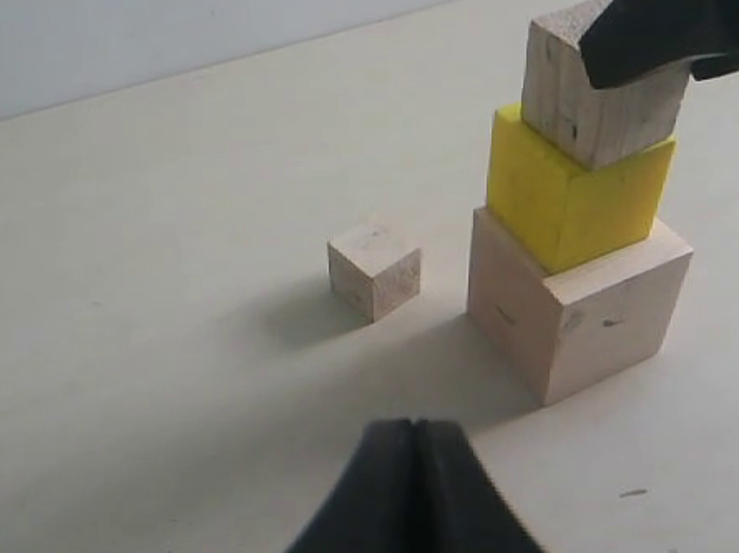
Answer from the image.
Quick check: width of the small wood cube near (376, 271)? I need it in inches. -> 2.2 inches
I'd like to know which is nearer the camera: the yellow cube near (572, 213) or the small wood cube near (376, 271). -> the yellow cube
